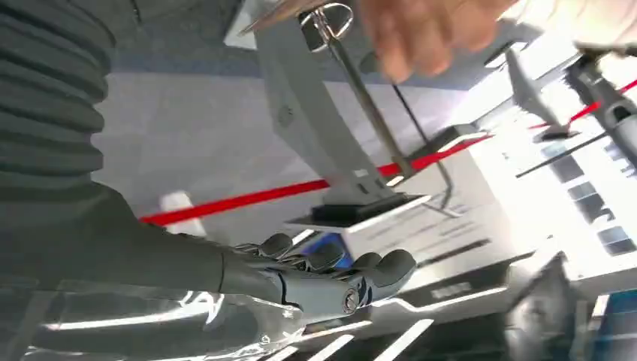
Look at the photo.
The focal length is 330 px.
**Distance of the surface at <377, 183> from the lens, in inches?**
about 47.0 inches

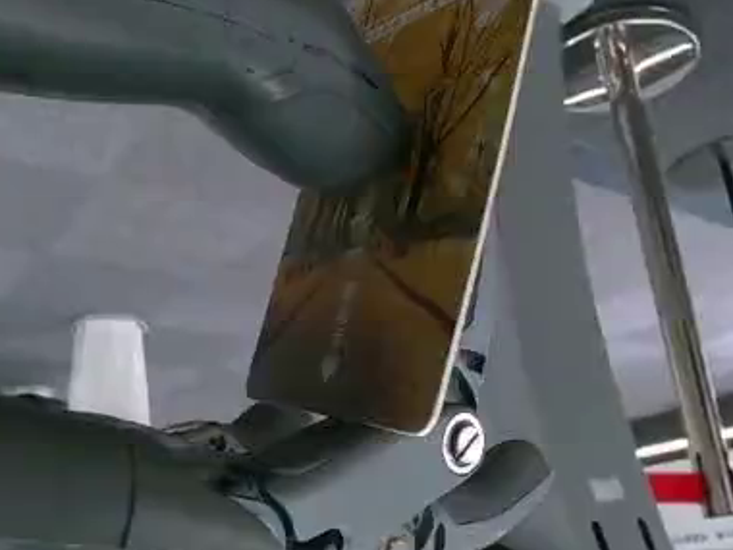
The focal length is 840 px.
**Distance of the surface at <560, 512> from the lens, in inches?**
about 41.8 inches

